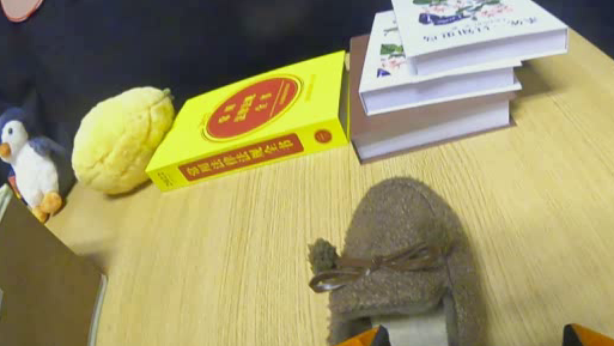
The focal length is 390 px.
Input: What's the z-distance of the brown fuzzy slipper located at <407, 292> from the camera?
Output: It's about 18.6 centimetres away.
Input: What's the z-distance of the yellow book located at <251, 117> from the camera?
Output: It's about 47.2 centimetres away.
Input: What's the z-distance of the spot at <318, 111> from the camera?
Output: It's about 42.5 centimetres away.
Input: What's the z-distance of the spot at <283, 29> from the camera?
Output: It's about 63.9 centimetres away.
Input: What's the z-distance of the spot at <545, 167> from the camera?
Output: It's about 29.0 centimetres away.
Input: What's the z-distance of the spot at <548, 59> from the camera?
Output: It's about 41.4 centimetres away.
